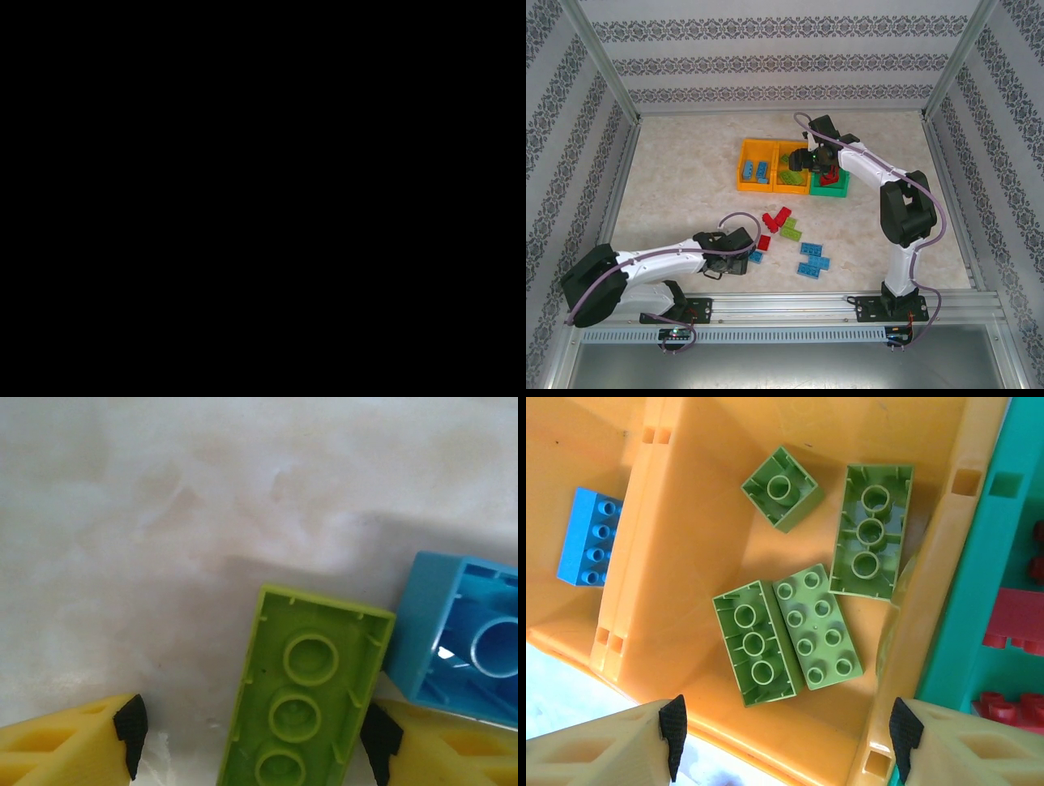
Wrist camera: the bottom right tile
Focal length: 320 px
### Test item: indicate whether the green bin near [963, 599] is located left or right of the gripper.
Right.

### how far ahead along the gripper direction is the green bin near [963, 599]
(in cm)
1.2 centimetres.

